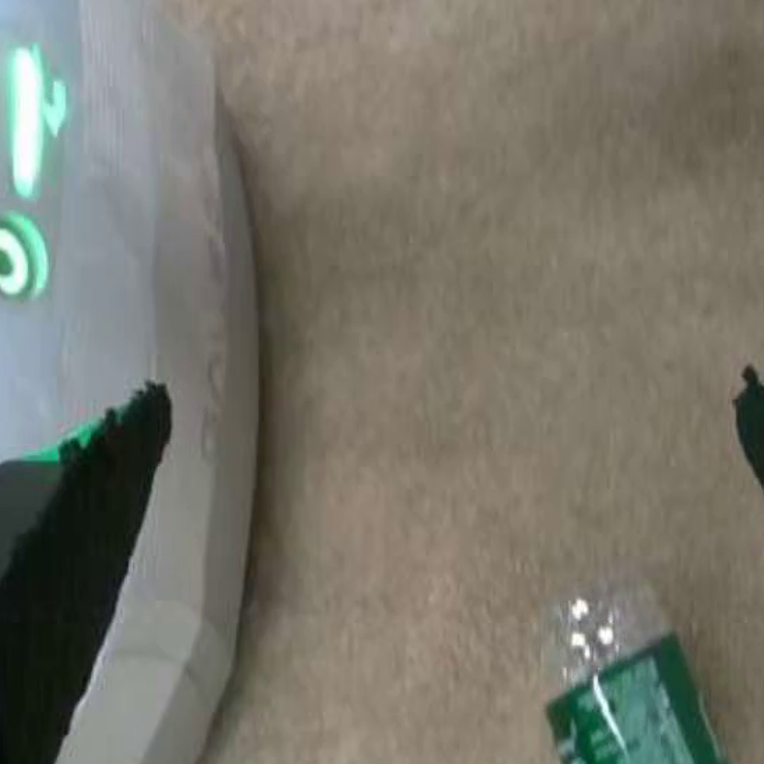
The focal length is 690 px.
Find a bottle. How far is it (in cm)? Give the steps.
Position in the image: (638, 733)
Edges: (555, 748), (699, 694)
Span in pixels = √((699 - 555)² + (748 - 694)²) = 154 px
True span ≈ 5.9 cm
Distance from the camera = focal length · true span / span in pixels = 690 · 5.9 / 154 = 26.4 cm
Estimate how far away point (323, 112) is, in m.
0.477
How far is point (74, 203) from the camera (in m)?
0.302
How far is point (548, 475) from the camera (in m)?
0.358
